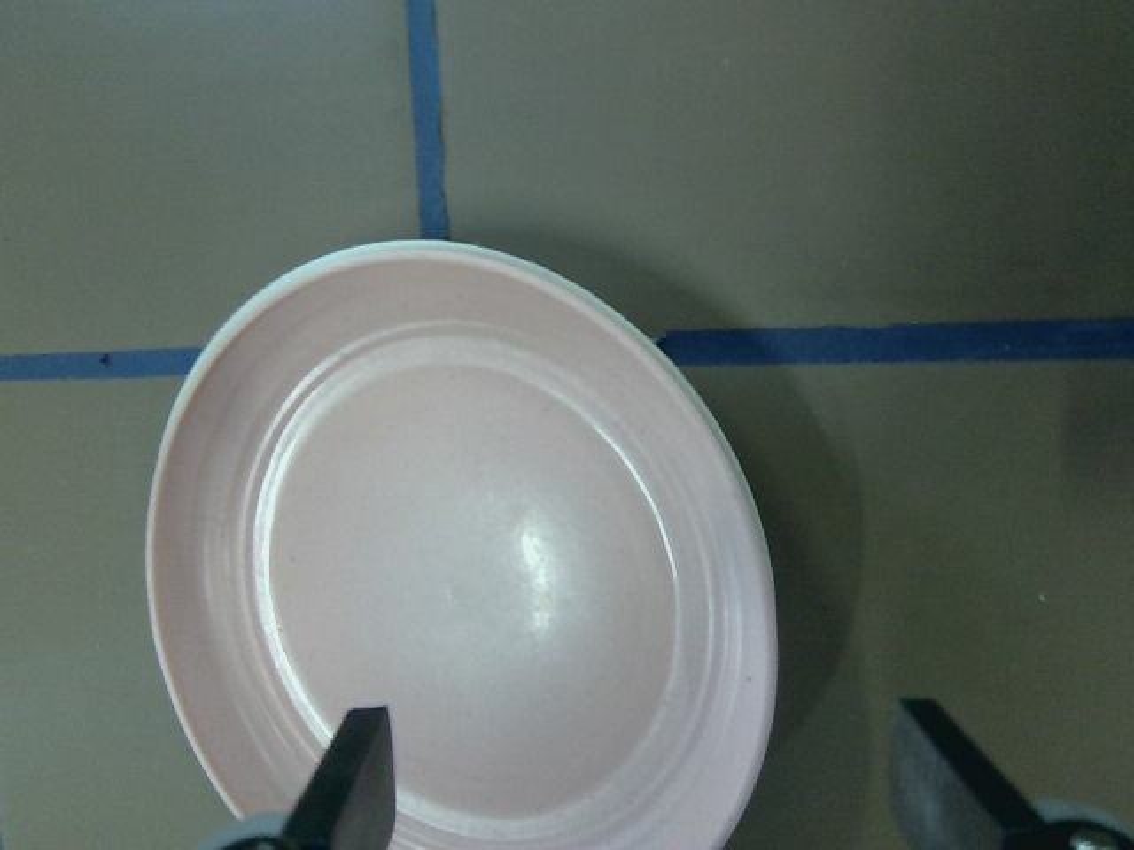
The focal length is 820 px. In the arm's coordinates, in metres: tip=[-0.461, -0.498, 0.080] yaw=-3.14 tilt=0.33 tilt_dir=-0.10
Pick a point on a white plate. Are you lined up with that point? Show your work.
White plate: pixel (447, 500)
Where the gripper would land: (702, 613)
Error right in the image ≈ -0.081 m
Error up in the image ≈ 0.028 m
Image right, in the arm's axes = (cos(yaw), sin(yaw)) = (cos(-3.14), sin(-3.14)) = (-1.000, -0.002)
Image up, in the arm's axes = (-sin(yaw), cos(yaw)) = (0.002, -1.000)
Move = error right × image right + error up × image up = -0.081 × (-1.000, -0.002) + 0.028 × (0.002, -1.000) = (0.081, -0.028) m
Target = tip + move = (-0.461, -0.498) + (0.081, -0.028) = (-0.380, -0.526) m
Distance to move = √(0.081² + (-0.028)²) = 0.086 m
Lined up (within 0.02 m)? 0.086 ≥ 0.02, so no
